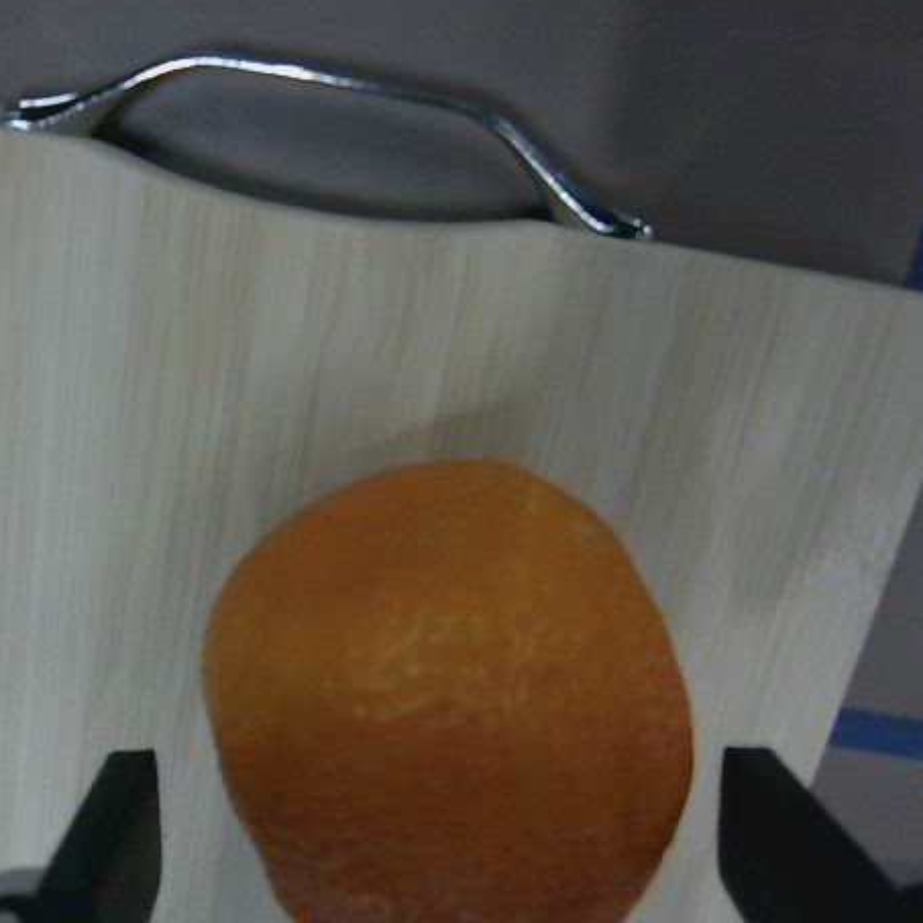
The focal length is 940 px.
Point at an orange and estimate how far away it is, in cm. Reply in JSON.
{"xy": [451, 691], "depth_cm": 11.5}
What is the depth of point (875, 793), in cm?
20.8
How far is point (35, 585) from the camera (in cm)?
18.7
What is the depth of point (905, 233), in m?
0.172
